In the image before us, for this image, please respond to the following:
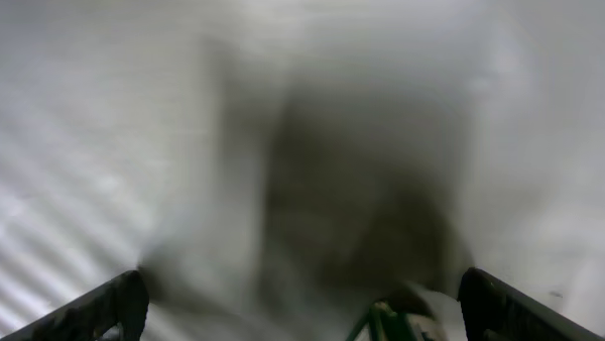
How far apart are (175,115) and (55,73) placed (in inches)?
1.15

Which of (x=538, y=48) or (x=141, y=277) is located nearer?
(x=538, y=48)

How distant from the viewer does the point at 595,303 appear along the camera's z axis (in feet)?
0.314

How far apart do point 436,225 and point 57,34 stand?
10.3 centimetres

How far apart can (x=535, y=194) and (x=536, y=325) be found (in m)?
0.035

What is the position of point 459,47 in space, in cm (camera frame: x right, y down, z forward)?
(3.5, -2.8, 7.3)

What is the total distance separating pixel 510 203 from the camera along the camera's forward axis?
8.6cm

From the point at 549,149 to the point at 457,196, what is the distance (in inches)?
0.97

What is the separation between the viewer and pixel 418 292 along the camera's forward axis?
0.096 metres

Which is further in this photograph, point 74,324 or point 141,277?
point 141,277

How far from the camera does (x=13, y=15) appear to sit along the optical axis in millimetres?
73

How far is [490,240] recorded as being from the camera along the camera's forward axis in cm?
9.0

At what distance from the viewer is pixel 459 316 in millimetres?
99

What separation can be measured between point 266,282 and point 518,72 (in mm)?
85

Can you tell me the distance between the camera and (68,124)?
0.265 ft

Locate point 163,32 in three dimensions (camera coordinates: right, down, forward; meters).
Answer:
(-0.031, -0.031, 0.073)

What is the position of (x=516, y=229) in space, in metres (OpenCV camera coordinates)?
(0.059, 0.016, 0.088)

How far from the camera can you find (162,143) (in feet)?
0.269

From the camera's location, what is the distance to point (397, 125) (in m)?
0.079

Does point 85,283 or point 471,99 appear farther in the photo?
point 85,283

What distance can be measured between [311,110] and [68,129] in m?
0.061
